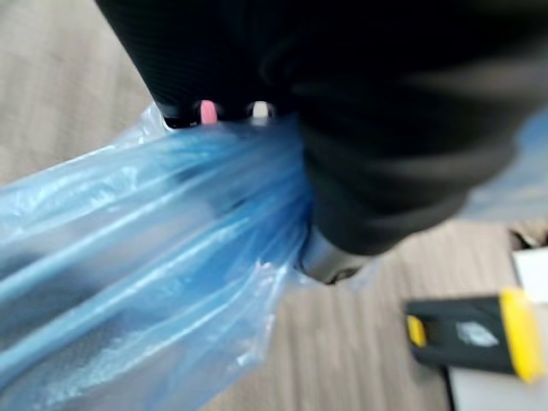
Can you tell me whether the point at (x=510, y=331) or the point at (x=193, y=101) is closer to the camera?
point at (x=193, y=101)
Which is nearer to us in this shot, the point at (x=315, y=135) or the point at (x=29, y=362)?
point at (x=315, y=135)
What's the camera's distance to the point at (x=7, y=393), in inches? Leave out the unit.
3.8
